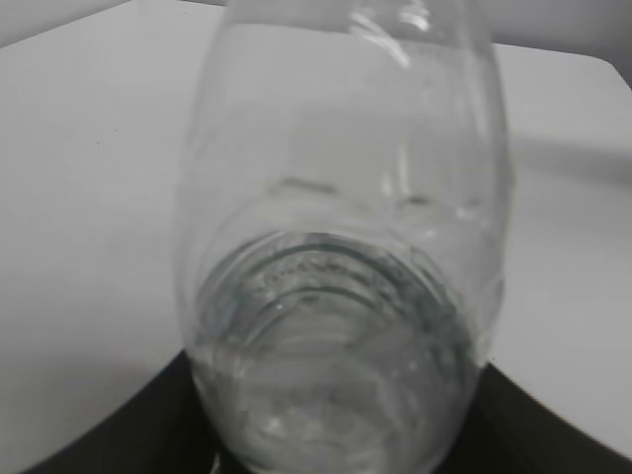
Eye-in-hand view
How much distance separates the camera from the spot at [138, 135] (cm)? 31.4 cm
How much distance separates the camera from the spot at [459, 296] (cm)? 22.9 cm
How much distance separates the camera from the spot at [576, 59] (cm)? 56.0 cm
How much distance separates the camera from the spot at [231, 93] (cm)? 37.8 cm
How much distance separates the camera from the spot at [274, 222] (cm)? 26.3 cm
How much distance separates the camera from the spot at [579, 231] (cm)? 28.2 cm
